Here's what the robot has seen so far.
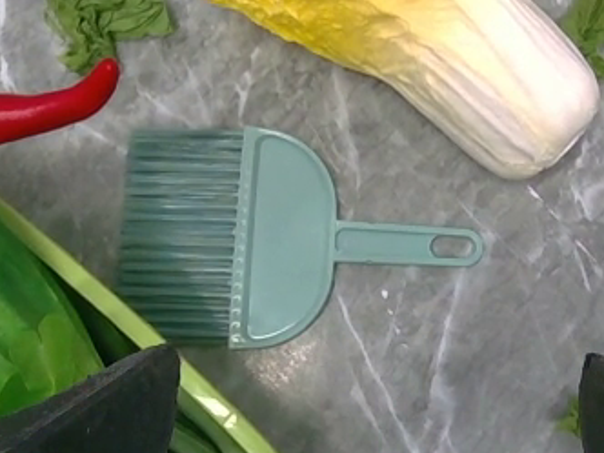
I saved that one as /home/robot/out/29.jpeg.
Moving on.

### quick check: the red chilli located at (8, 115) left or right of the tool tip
left

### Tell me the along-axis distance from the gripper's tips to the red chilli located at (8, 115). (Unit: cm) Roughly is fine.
15 centimeters

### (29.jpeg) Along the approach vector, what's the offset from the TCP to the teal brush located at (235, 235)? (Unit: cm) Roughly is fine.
18 centimeters

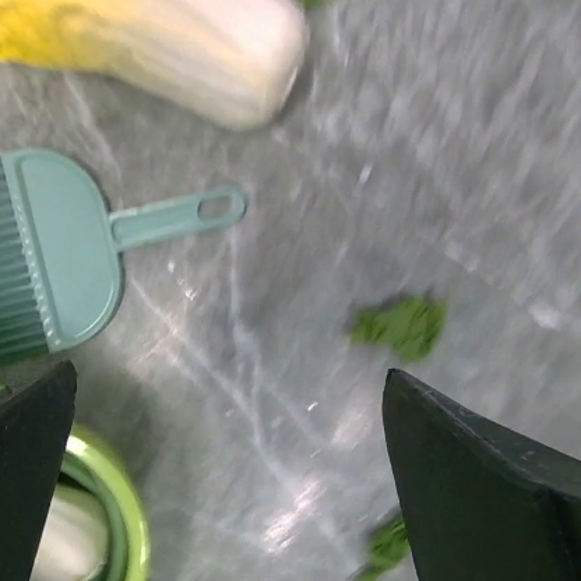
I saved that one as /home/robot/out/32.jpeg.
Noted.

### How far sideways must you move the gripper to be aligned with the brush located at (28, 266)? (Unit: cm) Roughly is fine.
left 13 centimeters

